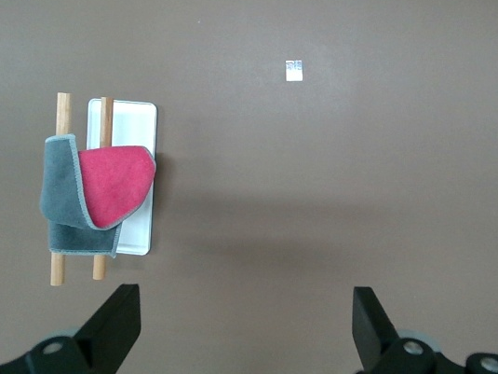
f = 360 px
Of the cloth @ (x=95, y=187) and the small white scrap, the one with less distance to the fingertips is the cloth.
